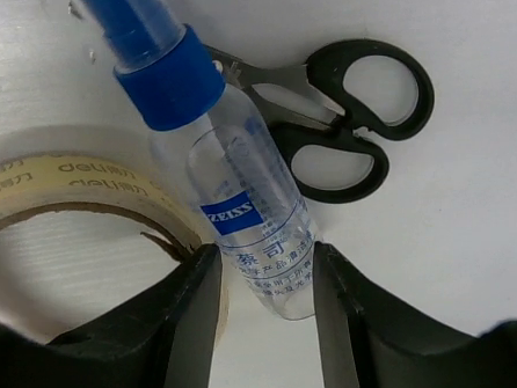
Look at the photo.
Q: from the fingertips to the blue-capped bottle, what's the x, y, z offset in cm? axes are x right, y down, z forward.
A: -1.3, -3.0, -3.2
Q: What translation, in cm, carries the fingertip point onto the scissors? Express it along the camera axes: x right, y down, z forward.
A: 1.0, -3.9, -0.3
Q: Measured from the camera, what are the coordinates of the tape roll along x right, y down, z forward? Please use cm.
A: -6.4, 0.1, 11.7
